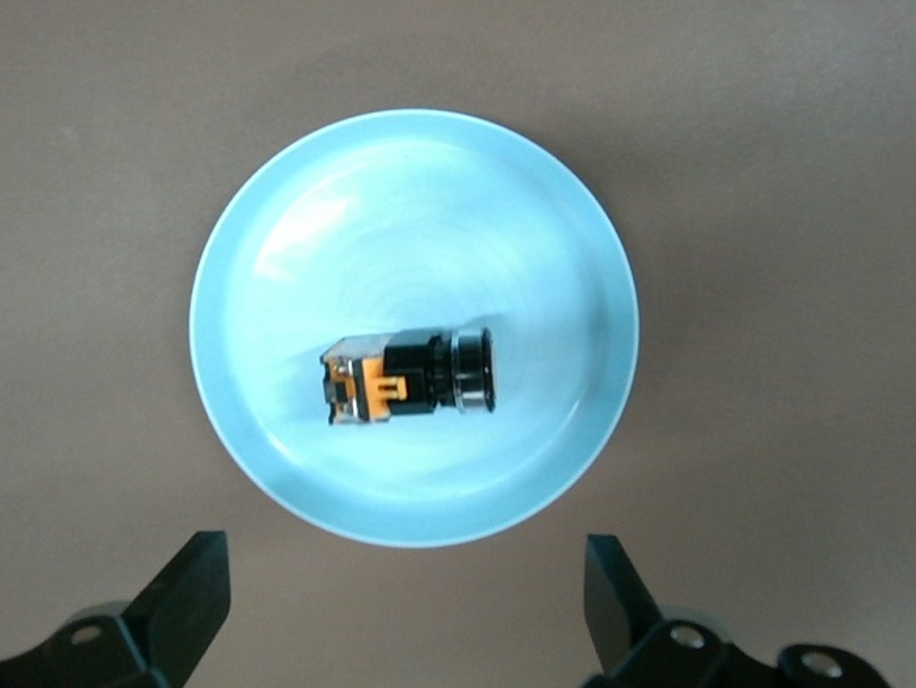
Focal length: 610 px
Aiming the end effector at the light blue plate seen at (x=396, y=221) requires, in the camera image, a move up.
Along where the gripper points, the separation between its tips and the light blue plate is 0.099 m.
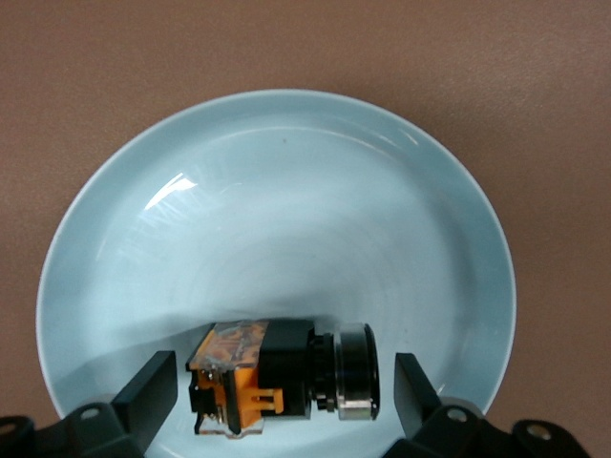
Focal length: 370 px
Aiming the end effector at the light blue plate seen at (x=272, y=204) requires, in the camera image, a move up.
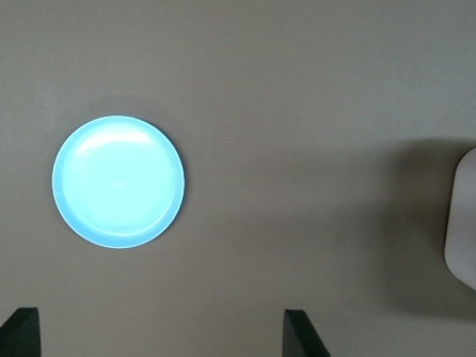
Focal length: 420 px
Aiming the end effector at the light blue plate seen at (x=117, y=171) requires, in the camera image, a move up.
